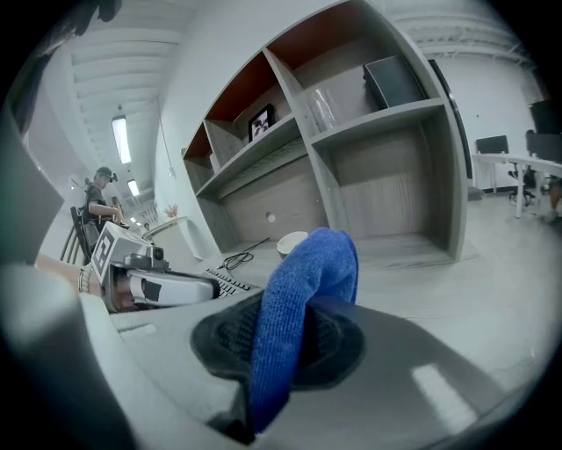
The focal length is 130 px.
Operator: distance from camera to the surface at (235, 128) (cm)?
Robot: 46.6 cm
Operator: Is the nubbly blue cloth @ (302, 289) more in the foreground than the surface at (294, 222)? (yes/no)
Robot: Yes
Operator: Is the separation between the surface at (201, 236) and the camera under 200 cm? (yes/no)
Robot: Yes
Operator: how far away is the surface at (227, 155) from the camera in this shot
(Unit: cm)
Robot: 43.3 cm
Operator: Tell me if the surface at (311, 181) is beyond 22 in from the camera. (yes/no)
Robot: No
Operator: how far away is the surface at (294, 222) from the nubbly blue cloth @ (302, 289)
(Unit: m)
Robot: 0.428 m
